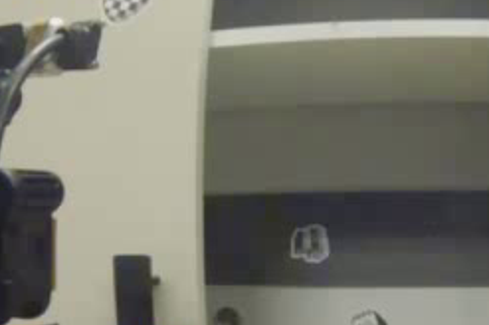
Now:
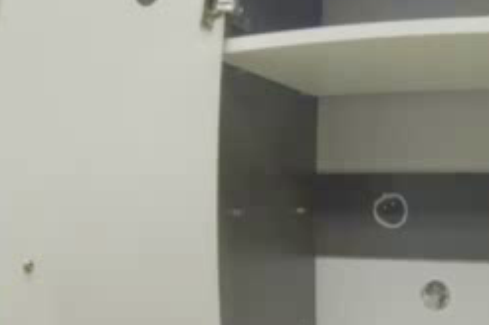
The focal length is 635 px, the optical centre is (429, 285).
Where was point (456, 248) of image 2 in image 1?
[246, 273]
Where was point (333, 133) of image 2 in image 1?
hidden
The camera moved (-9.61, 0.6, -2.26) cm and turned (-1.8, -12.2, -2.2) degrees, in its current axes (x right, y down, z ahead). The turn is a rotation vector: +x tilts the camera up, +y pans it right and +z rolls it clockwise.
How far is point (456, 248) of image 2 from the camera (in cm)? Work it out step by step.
Same point in image 1: (246, 273)
Lens distortion: too large to triangulate
Estimated depth ≈ 78.5 cm
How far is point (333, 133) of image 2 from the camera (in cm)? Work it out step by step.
Same point in image 1: hidden, so can't triangulate
Estimated depth ≈ 77.7 cm
